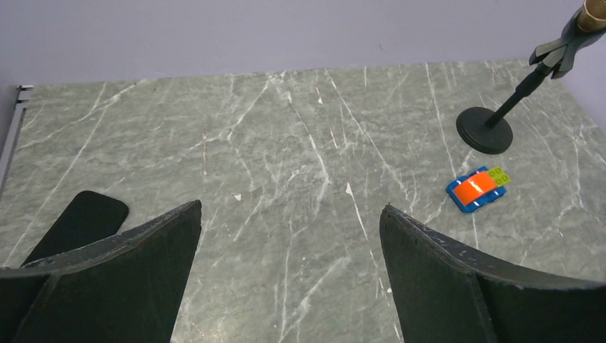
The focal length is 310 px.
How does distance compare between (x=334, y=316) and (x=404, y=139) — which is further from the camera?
(x=404, y=139)

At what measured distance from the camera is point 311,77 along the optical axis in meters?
0.628

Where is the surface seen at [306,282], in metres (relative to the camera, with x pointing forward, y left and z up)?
(0.423, -0.006, -0.150)

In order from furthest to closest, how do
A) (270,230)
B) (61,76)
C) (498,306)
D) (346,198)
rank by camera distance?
(61,76)
(346,198)
(270,230)
(498,306)

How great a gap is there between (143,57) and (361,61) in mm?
427

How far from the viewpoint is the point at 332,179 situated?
0.510 metres

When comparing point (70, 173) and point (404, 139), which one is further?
point (404, 139)

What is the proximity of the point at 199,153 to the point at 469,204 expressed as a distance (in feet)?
1.458

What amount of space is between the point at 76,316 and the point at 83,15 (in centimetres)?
55.9

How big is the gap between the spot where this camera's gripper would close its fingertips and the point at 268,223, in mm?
318

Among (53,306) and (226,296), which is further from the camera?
(226,296)

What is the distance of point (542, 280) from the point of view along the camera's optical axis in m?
0.064

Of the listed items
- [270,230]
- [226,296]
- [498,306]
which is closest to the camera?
[498,306]

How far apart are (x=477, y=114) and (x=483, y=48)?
0.199 metres

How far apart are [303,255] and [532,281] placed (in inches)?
15.53

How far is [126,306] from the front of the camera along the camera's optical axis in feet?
0.287

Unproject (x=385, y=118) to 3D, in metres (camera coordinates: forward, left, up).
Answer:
(0.597, -0.161, 0.107)

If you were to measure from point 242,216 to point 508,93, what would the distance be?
2.102ft

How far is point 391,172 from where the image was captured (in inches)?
21.00

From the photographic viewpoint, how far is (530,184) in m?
0.559

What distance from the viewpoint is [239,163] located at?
1.659ft

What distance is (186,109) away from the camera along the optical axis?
1.798 feet

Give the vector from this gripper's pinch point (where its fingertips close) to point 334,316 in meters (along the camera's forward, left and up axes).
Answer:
(0.256, -0.049, -0.172)

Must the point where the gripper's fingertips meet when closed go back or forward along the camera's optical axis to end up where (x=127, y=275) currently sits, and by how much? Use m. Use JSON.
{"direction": "back", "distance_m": 0.061}

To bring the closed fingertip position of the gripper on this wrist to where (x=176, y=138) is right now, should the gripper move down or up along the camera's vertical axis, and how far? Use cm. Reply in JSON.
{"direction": "up", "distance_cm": 7.6}

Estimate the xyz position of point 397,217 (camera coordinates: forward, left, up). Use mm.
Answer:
(123, -38, -18)

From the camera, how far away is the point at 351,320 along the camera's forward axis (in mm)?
406
